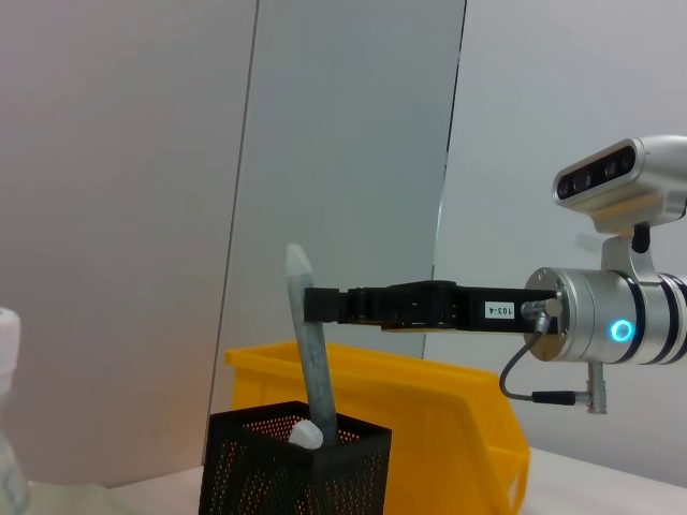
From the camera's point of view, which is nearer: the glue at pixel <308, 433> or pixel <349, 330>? the glue at pixel <308, 433>
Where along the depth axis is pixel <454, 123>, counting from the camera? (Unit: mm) 948 millimetres
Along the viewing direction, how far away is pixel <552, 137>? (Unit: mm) 889 millimetres
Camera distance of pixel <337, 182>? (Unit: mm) 735 millimetres
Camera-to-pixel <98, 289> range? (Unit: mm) 495 millimetres
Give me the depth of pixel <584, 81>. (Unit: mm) 876 millimetres
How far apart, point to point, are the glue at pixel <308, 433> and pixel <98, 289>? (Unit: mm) 256 millimetres
